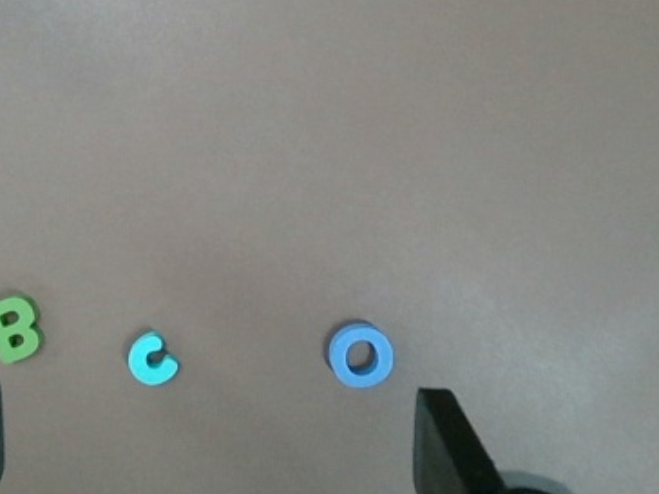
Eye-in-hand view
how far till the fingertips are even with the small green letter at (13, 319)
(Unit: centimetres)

19.2

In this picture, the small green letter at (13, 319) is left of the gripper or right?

left

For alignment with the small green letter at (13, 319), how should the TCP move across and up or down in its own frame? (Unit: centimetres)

left 11.3 / down 3.9

